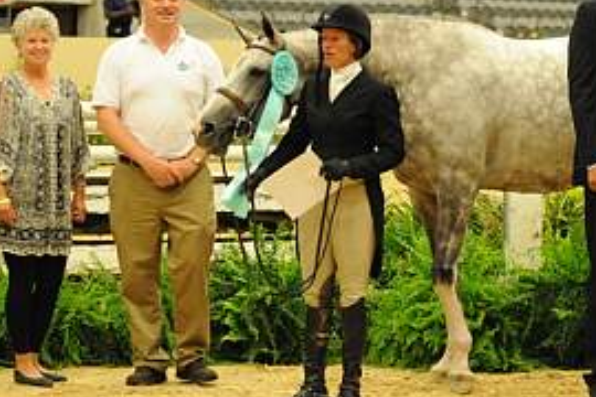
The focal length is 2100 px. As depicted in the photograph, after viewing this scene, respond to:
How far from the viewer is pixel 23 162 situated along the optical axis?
957 centimetres

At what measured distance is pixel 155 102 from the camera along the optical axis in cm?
956

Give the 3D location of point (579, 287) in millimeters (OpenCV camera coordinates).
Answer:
(1427, 454, 10624)

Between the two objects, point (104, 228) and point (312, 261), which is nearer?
point (312, 261)

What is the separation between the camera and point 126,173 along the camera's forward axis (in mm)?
9724

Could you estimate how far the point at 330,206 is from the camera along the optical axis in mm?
9048

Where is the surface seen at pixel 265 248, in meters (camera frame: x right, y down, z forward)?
(-0.17, 0.27, 11.42)

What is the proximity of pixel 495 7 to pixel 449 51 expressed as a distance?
80.8ft

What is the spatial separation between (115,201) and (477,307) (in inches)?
77.2

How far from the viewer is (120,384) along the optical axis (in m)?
9.78

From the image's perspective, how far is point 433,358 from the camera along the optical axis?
1035cm

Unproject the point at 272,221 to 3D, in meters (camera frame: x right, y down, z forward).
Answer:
(-0.15, 0.14, 12.47)

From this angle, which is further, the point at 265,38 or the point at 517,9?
the point at 517,9

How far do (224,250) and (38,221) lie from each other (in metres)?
2.18

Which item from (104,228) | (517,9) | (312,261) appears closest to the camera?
(312,261)

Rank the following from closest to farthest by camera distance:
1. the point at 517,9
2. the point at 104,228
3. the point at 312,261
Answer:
the point at 312,261
the point at 104,228
the point at 517,9

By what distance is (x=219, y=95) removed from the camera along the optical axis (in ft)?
30.9

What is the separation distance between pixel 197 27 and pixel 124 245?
20.0 meters

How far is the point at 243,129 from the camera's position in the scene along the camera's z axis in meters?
9.51

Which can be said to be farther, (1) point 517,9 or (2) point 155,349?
(1) point 517,9

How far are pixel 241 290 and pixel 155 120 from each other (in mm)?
1541

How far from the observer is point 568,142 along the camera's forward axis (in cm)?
1016

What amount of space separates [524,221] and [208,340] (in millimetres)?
2186
